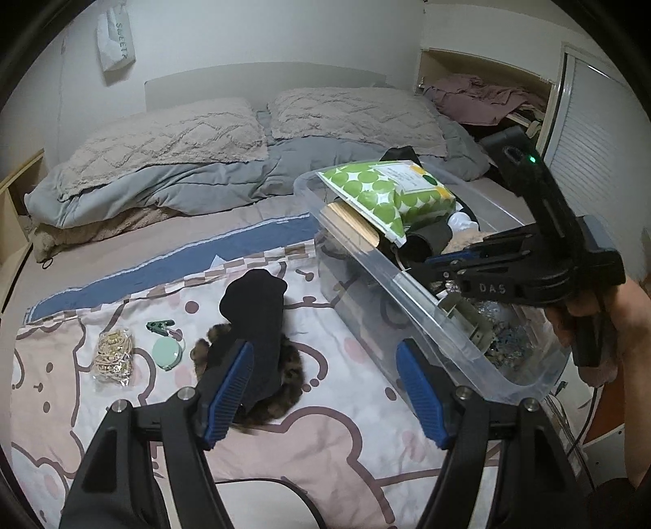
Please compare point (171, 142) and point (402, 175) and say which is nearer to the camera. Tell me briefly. Should be point (402, 175).
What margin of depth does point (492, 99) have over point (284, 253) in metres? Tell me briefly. Approximately 0.299 meters.
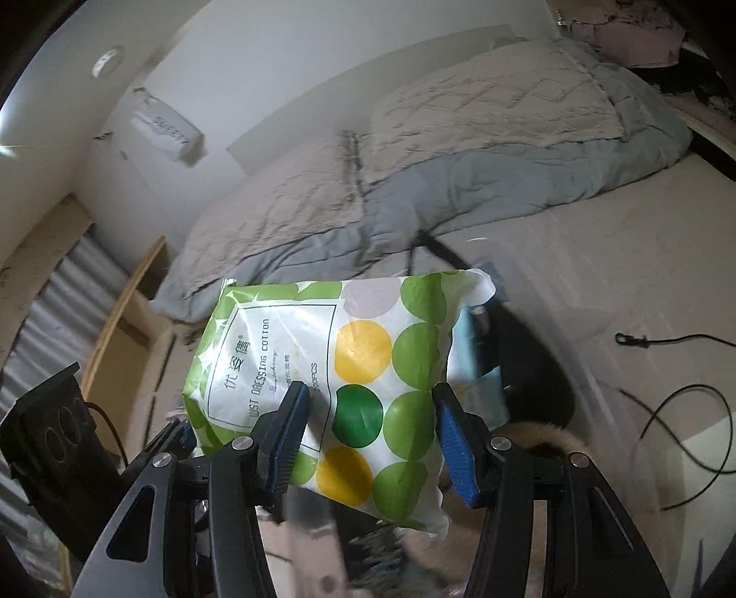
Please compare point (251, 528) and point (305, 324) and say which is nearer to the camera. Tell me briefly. Should be point (251, 528).
